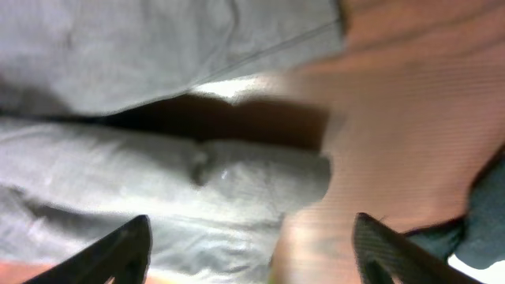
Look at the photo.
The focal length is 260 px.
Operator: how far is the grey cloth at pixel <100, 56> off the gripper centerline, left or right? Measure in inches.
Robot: Left: 4.2 inches.
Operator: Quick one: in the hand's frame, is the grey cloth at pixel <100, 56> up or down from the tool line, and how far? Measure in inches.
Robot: Up: 2.0 inches.
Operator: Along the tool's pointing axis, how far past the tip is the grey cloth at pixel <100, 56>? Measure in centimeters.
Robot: About 11.6 centimeters.
